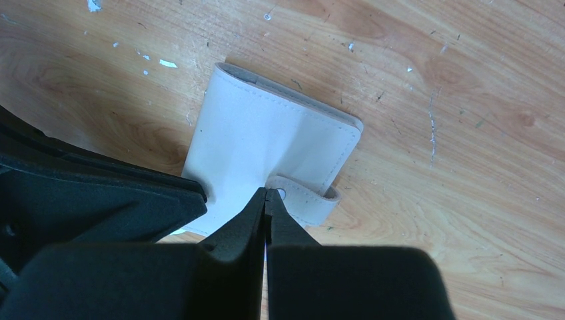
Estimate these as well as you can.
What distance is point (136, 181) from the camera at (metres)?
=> Estimated at 0.137 m.
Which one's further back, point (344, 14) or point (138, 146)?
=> I'd go with point (138, 146).
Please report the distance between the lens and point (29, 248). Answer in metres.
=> It's 0.119 m away.
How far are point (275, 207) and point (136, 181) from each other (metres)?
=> I'd say 0.071 m.
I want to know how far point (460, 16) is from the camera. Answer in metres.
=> Maybe 0.120 m.
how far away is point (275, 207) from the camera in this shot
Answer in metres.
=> Estimated at 0.114 m.
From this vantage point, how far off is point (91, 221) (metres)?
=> The camera is 0.132 m from point (91, 221).
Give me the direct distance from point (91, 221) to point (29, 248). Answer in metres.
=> It's about 0.023 m.
